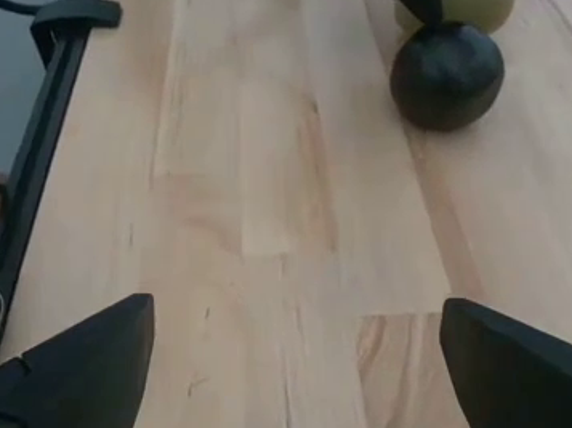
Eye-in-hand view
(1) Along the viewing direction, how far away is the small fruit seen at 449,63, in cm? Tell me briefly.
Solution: About 26.1 cm.
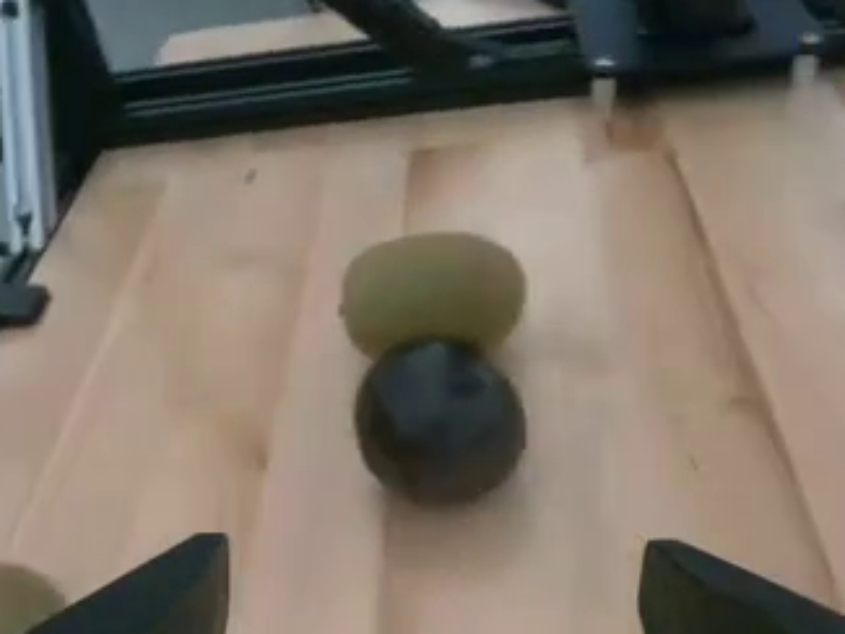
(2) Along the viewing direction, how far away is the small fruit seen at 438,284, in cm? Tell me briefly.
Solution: About 31.4 cm.
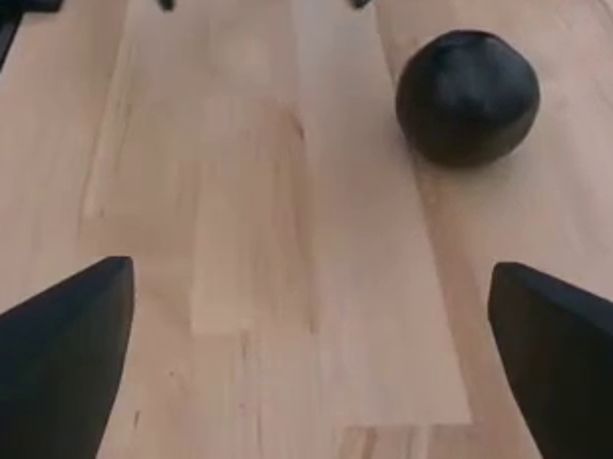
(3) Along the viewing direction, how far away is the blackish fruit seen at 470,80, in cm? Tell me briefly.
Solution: About 25.4 cm.
